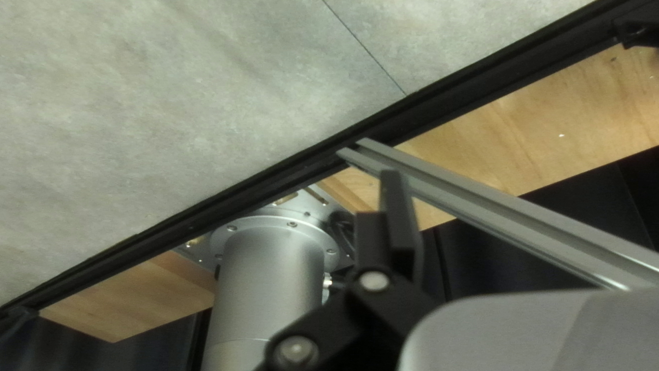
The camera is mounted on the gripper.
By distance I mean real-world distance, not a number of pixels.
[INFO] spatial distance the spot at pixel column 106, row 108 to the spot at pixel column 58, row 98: 3 cm.
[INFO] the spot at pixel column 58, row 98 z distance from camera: 37 cm.
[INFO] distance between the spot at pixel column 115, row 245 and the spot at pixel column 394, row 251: 47 cm.
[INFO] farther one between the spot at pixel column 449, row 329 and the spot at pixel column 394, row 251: The spot at pixel column 394, row 251.
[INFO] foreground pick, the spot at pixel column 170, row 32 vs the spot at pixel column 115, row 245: The spot at pixel column 170, row 32.
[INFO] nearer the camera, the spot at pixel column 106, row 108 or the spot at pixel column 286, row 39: The spot at pixel column 286, row 39.
